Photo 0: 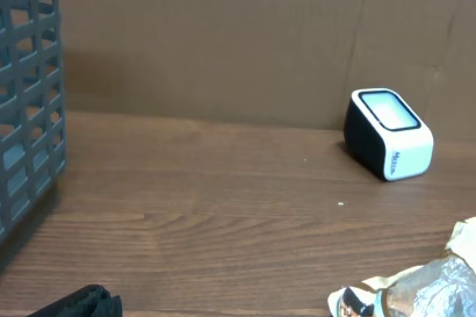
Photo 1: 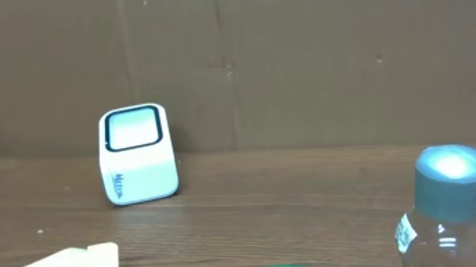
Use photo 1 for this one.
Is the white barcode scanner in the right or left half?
left

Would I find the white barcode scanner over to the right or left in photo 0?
right

